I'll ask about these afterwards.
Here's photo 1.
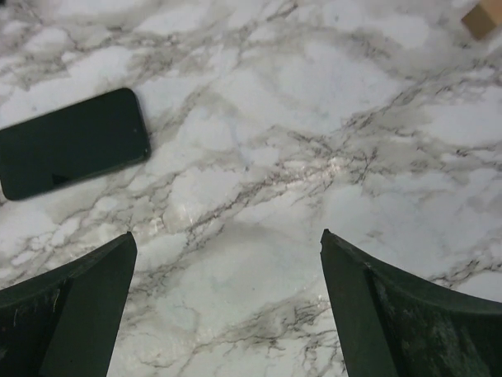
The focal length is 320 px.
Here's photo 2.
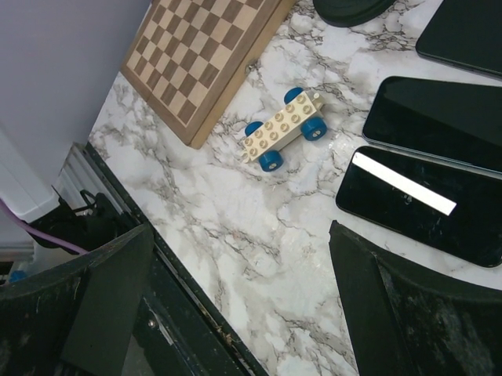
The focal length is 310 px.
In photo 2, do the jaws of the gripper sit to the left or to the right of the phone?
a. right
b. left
b.
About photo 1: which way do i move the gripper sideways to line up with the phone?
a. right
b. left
b.
